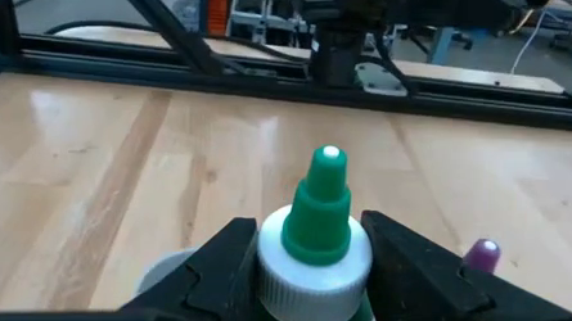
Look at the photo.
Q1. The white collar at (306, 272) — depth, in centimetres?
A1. Close to 8.8 centimetres.

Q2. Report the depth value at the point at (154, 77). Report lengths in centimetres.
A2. That's 44.0 centimetres.

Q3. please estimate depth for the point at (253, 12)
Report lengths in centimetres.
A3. 199.7 centimetres or so.

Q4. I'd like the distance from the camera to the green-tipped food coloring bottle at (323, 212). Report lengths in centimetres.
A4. Around 8.5 centimetres.

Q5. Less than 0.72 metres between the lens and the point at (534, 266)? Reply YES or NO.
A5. YES

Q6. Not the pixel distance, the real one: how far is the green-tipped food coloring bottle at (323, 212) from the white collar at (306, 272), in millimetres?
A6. Somewhere around 14 millimetres.

